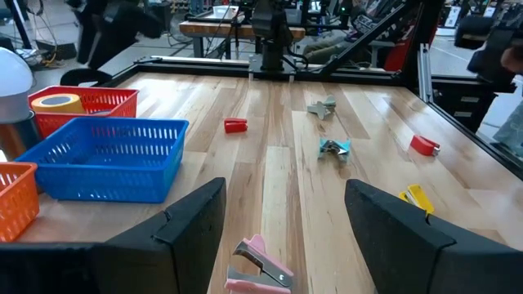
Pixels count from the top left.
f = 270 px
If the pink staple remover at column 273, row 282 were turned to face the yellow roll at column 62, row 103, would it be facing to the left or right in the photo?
left
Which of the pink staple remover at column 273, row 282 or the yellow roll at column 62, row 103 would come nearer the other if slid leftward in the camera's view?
the pink staple remover
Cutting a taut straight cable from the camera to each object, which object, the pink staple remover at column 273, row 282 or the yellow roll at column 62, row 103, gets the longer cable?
the yellow roll
